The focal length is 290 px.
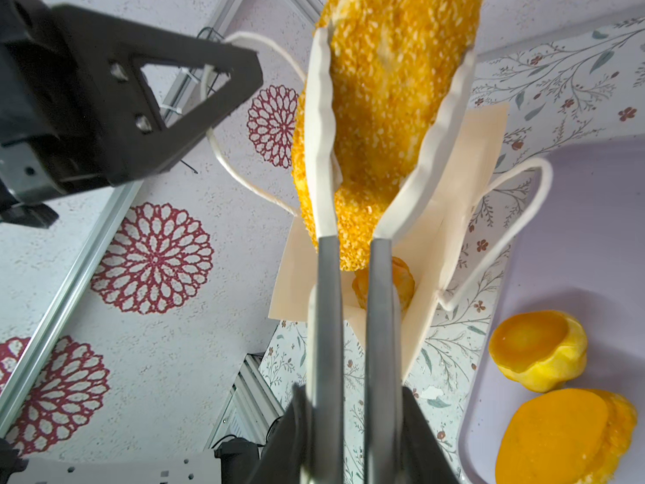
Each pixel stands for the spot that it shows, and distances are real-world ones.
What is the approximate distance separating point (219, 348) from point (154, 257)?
0.801 ft

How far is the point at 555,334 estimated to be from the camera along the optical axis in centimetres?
23.7

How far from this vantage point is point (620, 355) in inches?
9.38

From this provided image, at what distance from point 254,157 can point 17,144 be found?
57.5 cm

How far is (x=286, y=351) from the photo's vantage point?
0.630m

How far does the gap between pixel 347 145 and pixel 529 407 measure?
0.935 ft

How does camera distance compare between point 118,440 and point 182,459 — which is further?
point 118,440

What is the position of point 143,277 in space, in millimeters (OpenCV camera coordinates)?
(-341, 63, 607)

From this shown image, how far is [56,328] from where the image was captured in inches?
20.86

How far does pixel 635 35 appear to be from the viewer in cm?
32.1

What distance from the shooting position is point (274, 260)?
739mm

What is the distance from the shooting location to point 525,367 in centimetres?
24.6

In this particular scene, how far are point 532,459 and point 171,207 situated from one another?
0.645 metres

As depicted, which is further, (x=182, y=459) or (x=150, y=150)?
(x=182, y=459)

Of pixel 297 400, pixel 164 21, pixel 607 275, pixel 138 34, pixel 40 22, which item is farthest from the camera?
pixel 164 21

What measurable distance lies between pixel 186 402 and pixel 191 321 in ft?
0.587

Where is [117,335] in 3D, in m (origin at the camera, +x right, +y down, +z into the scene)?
(-0.385, 0.165, 0.603)

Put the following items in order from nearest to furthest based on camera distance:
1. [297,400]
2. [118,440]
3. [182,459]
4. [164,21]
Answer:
[297,400], [182,459], [164,21], [118,440]

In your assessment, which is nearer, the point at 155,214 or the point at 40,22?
the point at 40,22

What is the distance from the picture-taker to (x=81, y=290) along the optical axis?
20.99 inches

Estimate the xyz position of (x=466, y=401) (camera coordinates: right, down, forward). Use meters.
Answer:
(0.163, 0.169, 0.317)

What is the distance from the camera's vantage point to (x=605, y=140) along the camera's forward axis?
297 millimetres

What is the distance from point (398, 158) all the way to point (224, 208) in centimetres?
59.7
